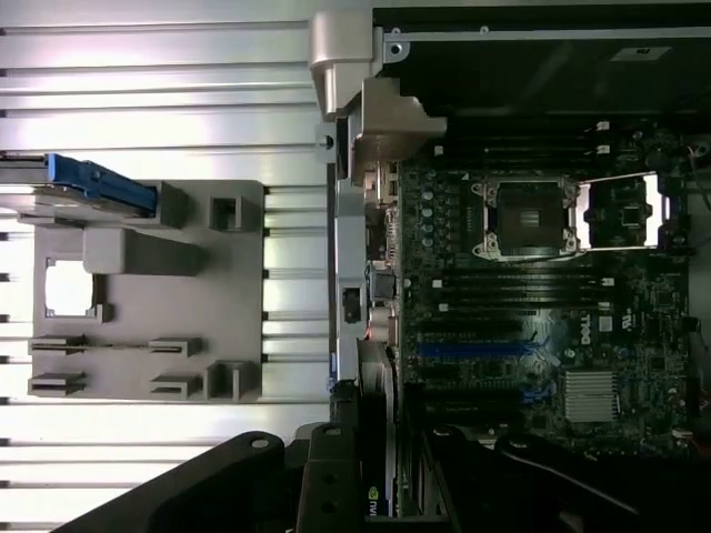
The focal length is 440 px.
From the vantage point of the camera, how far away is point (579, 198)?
1.249ft

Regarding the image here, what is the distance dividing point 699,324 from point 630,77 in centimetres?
23.1

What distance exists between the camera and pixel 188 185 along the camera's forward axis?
412 mm

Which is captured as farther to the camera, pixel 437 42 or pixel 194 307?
pixel 194 307

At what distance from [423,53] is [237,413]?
0.342 m

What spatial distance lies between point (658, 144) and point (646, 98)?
5.6 centimetres

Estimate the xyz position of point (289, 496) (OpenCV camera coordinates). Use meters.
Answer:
(-0.015, 0.051, 0.098)

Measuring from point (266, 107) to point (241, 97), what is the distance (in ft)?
0.085

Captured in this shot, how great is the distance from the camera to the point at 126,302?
16.19 inches

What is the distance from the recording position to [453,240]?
389mm

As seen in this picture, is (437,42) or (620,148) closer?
(437,42)

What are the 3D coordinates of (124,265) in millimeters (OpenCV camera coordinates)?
(-143, -4, 272)

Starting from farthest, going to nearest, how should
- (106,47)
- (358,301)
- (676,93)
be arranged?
(106,47), (676,93), (358,301)

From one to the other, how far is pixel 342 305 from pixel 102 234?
158 millimetres

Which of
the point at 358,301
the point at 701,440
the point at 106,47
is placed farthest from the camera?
the point at 106,47

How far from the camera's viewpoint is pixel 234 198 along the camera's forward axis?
0.372 metres

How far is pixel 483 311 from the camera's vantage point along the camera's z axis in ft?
1.279

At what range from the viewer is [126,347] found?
0.399 meters

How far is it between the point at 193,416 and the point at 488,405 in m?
0.274

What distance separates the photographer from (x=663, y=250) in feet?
1.273

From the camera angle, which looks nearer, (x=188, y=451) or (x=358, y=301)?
(x=358, y=301)

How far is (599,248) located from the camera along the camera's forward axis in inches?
14.54

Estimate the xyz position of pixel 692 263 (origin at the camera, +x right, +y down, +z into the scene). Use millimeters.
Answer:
(309, -8, 394)
